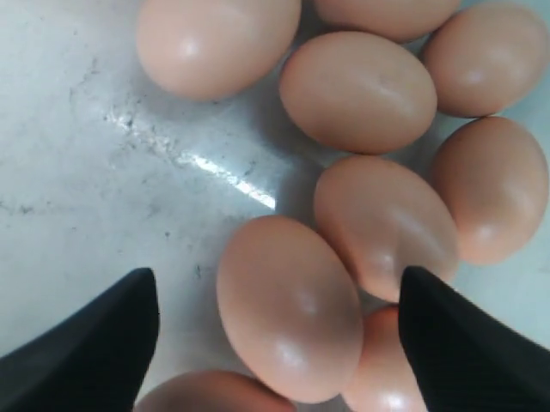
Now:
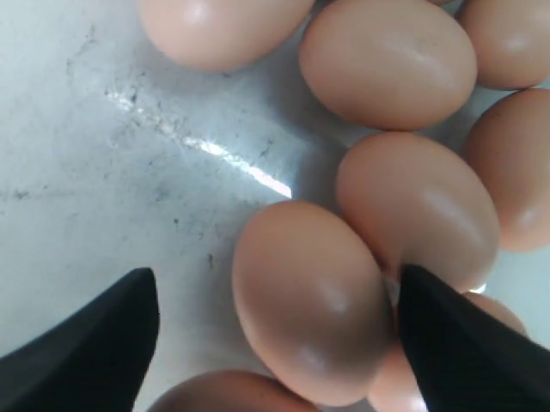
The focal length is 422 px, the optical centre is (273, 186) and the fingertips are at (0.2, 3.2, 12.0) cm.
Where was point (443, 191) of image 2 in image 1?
[408, 209]
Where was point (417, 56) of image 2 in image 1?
[382, 89]
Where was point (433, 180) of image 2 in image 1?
[400, 199]
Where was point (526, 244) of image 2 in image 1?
[486, 257]
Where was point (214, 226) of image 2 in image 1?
[202, 239]
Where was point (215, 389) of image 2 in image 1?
[198, 385]
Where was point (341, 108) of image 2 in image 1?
[317, 133]
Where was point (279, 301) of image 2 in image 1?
[260, 305]
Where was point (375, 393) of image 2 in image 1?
[350, 391]
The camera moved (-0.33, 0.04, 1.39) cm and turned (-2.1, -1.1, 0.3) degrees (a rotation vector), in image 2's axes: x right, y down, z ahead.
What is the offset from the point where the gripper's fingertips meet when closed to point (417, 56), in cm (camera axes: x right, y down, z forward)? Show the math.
Same point in image 1: (382, 89)
Lens distortion: small
With the camera's turn undone = (382, 89) rotated by (2.1, 1.1, -0.3) degrees = (391, 71)
Disparity in x = 391 - 417 = -26 px
Pixels from centre = 391 - 273 = 118 px
Depth = (focal length × move right - pixels from centre × move ahead) / disparity = (422 × (-0.33) - 118 × 1.39) / (-26) = (-139.26 - 164.02) / (-26) = -303.28 / (-26) = 11.7 cm
Right of the camera = (x - centre x) × depth / focal length = (417 - 273) × 11.7 / 422 = 4.0 cm
Down from the camera = (y - centre y) × depth / focal length = (56 - 186) × 11.7 / 422 = -3.6 cm
Offset = (right, down, depth) - fingertips = (4.0, -3.6, 11.7) - (0.2, 3.2, 12.0) = (3.8, -6.8, -0.3) cm
Would the fingertips close on that exact spot? no
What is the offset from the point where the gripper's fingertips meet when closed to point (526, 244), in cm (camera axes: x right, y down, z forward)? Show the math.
Same point in image 1: (486, 257)
Lens distortion: small
With the camera's turn undone = (486, 257) rotated by (2.1, 1.1, -0.3) degrees = (495, 241)
Disparity in x = 495 - 526 = -31 px
Pixels from centre = 495 - 273 = 222 px
Depth = (focal length × move right - pixels from centre × move ahead) / disparity = (422 × (-0.33) - 222 × 1.39) / (-31) = (-139.26 - 308.58) / (-31) = -447.84 / (-31) = 14.4 cm
Right of the camera = (x - centre x) × depth / focal length = (526 - 273) × 14.4 / 422 = 8.6 cm
Down from the camera = (y - centre y) × depth / focal length = (244 - 186) × 14.4 / 422 = 2.0 cm
Offset = (right, down, depth) - fingertips = (8.6, 2.0, 14.4) - (0.2, 3.2, 12.0) = (8.4, -1.2, 2.4) cm
Would the fingertips close on that exact spot? no
